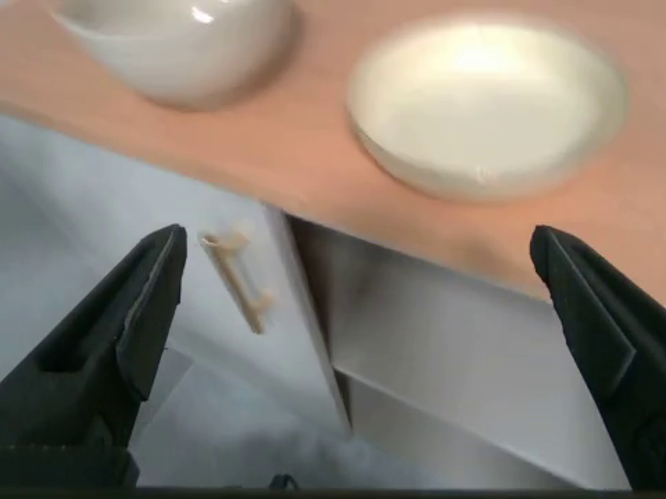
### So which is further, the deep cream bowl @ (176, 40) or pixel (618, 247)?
the deep cream bowl @ (176, 40)

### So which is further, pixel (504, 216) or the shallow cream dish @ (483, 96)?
the shallow cream dish @ (483, 96)

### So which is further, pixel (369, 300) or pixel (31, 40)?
pixel (369, 300)

